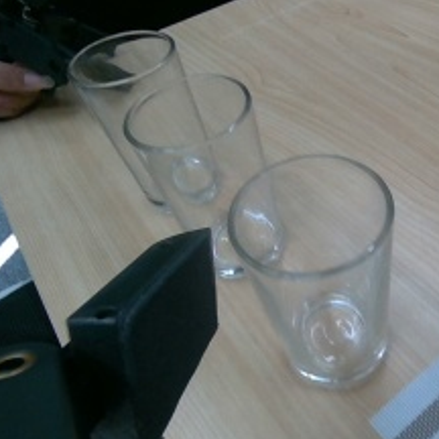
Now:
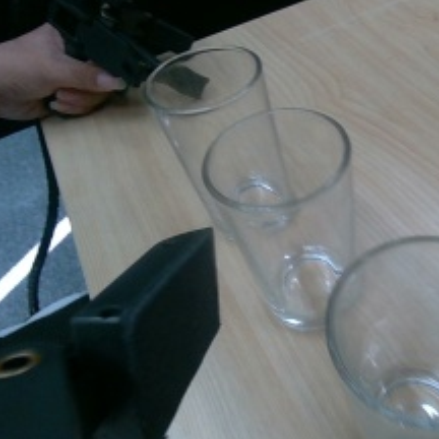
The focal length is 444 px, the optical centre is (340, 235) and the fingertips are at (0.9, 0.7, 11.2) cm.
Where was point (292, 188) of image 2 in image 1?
[215, 158]
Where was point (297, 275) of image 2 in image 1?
[227, 235]
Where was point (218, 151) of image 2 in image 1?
[137, 112]
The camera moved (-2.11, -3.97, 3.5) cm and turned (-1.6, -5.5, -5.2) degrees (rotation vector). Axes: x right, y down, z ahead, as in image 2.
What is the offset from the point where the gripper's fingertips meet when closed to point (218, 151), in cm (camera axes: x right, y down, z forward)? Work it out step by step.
In image 1: (137, 112)
Lens distortion: small
Without the rotation = (137, 112) rotated by (1.6, 5.5, 5.2) degrees = (197, 88)
Disparity in y = 88 − 151 = -63 px
Pixels from centre = 88 − 235 = -147 px
Depth = (focal length × move down − pixels from centre × move ahead) ÷ disparity = (444 × (-3.97) − (-147) × 3.5) ÷ (-63) = (-1762.68 − (-514.5)) ÷ (-63) = -1248.18 ÷ (-63) = 19.8 cm
Right of the camera = (x − centre x) × depth ÷ focal length = (218 − 340) × 19.8 ÷ 444 = -5.4 cm
Down from the camera = (y − centre y) × depth ÷ focal length = (151 − 235) × 19.8 ÷ 444 = -3.7 cm
Offset = (right, down, depth) − fingertips = (-5.4, -3.7, 19.8) − (0.9, 0.7, 11.2) = (-6.3, -4.4, 8.6) cm
Between the fingers? no
